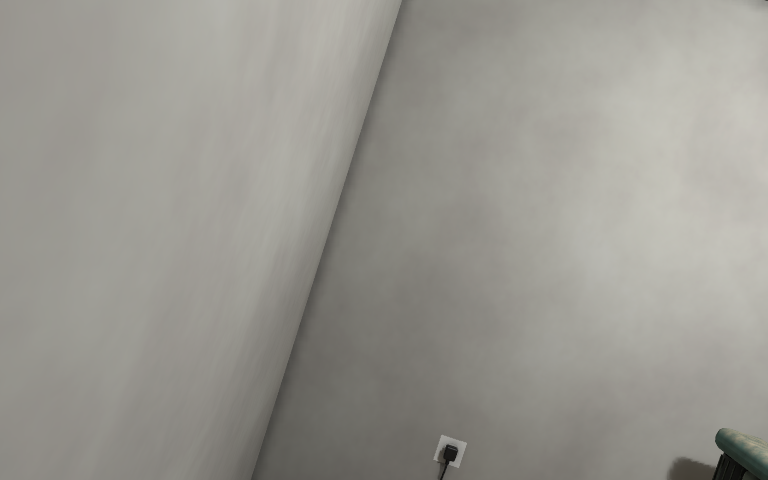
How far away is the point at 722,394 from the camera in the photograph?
5.606 feet

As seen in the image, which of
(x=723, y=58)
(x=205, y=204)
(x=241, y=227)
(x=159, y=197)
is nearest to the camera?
(x=159, y=197)

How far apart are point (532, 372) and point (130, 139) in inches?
59.16

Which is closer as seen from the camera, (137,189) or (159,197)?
(137,189)

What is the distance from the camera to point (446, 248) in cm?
172.6

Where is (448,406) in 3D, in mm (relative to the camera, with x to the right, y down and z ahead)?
(187, 483, 1744)

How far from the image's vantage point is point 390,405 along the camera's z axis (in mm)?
1751

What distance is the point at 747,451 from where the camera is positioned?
1.404 meters

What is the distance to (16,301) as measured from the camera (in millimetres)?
360

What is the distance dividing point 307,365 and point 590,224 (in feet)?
2.982

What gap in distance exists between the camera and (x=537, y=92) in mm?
1697

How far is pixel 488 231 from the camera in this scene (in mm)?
1718

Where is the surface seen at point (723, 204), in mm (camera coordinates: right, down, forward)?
(953, -100, 1687)

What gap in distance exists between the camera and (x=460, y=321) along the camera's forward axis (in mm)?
1732

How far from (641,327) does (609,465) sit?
0.409 m

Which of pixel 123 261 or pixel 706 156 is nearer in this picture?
pixel 123 261

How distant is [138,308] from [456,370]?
1.308 m

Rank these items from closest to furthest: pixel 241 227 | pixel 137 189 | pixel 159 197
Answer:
pixel 137 189 → pixel 159 197 → pixel 241 227

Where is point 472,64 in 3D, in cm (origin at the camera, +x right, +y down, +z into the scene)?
(25.0, -49.6, 170.1)

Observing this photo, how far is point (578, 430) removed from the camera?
68.13 inches

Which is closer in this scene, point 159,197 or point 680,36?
point 159,197

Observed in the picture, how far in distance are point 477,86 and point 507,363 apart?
79.6 centimetres

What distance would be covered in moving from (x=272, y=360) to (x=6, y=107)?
47.57 inches
